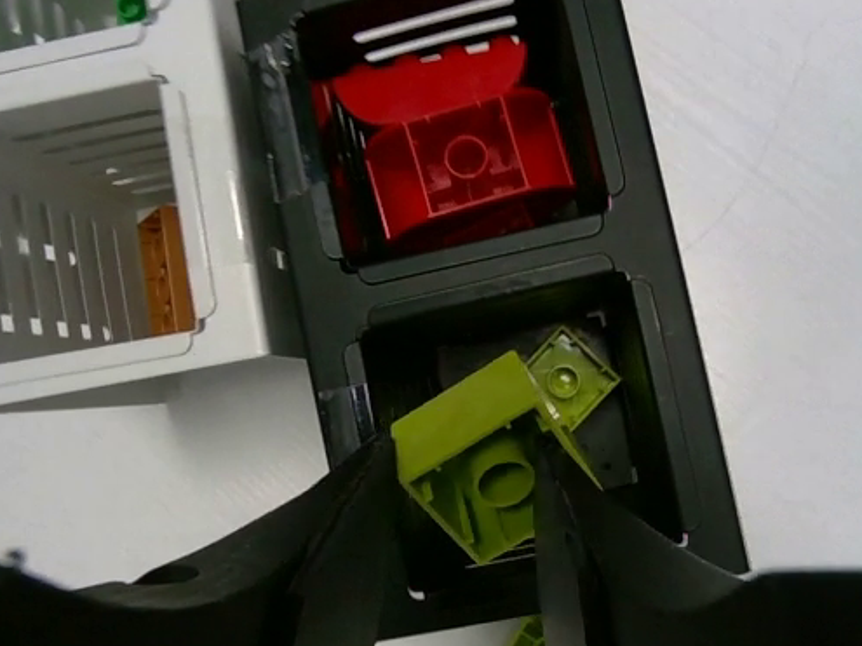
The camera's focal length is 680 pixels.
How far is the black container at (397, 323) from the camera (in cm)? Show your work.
True span ≈ 10.4 cm
Opposite edges: (303, 320), (674, 239)
Apparent span = √((674 - 303)² + (320 - 239)²) = 380 px
Depth = focal length × true span / apparent span = 680 × 10.4 / 380 = 18.6 cm
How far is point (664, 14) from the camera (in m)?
0.310
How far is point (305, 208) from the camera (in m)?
0.191
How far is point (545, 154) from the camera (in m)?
0.210
